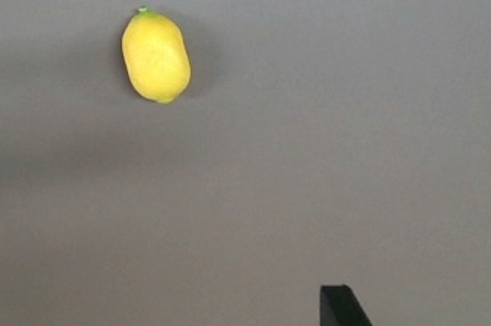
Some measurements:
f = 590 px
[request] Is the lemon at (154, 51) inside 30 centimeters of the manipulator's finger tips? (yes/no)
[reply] No.
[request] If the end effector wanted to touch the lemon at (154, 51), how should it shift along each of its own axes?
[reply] Left: 1.5 centimeters, up: 4.2 centimeters and forward: 39.2 centimeters.
